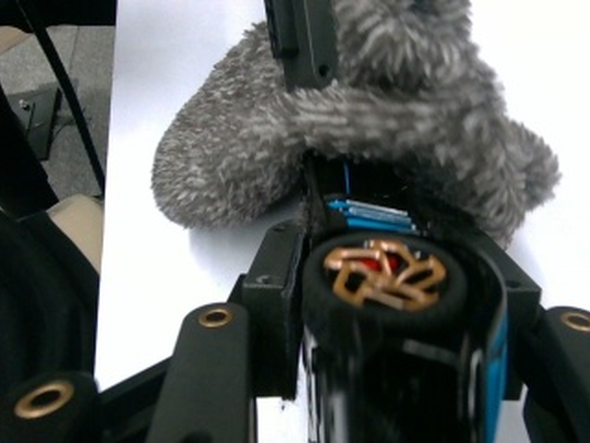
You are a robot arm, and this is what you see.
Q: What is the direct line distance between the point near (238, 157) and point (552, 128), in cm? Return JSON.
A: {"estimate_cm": 17.7}
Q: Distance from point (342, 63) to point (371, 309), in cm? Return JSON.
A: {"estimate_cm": 5.8}
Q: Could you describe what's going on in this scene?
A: A black mechanical gripper reaches over a white surface toward a fluffy grey plush object, which is right at its fingers. The gripper has brass-coloured rings at its joints and a round part with a copper-coloured pattern on top. Off to the left, past the edge of the white surface, there is grey flooring and some dark equipment.
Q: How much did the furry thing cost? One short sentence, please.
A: I can't tell its price from a photo.
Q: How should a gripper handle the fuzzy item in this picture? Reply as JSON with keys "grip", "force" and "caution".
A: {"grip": "close around a thick part of the plush body", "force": "gentle but firm enough that the soft fabric doesn't slip", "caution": "avoid snagging the fur in the gripper's joints"}
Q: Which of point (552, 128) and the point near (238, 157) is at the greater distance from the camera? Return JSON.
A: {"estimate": "point (552, 128)"}
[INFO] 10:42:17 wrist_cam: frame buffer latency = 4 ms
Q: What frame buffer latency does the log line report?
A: 4 ms
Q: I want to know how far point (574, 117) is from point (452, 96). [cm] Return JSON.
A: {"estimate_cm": 16.6}
